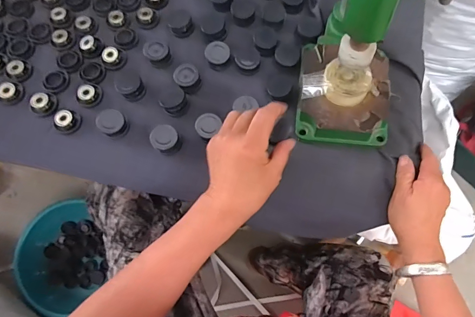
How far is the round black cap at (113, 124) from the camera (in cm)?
43.8
